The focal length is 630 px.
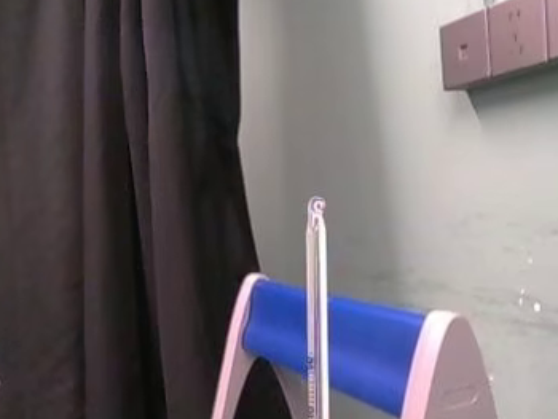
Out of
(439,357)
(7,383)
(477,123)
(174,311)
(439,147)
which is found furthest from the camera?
(7,383)

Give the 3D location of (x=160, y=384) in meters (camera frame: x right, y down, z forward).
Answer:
(-0.223, 0.330, 1.159)

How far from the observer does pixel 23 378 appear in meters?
1.202

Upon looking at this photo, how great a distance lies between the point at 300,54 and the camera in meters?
1.290

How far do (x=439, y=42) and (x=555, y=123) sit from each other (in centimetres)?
24.3

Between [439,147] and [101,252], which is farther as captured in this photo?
[101,252]

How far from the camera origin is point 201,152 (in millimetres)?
1123

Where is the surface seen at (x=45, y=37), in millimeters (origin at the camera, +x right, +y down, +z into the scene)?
(-453, -332, 1244)

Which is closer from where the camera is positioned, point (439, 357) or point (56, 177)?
point (439, 357)

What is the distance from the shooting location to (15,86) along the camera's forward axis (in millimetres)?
1250

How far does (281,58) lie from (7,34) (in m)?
0.548

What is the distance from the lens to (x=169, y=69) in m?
1.060

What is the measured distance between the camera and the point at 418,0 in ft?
3.154

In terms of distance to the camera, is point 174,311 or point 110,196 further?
point 110,196

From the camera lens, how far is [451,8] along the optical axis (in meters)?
0.899

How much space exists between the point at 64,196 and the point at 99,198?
110mm

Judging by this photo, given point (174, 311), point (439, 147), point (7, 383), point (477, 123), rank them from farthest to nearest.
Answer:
point (7, 383), point (174, 311), point (439, 147), point (477, 123)

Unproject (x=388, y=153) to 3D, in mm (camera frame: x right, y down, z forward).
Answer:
(180, -90, 1045)

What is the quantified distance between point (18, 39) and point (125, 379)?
0.698 metres

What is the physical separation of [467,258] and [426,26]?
1.147 ft

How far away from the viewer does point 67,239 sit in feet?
3.932

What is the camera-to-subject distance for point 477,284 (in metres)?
0.877

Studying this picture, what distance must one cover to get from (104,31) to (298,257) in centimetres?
58.2
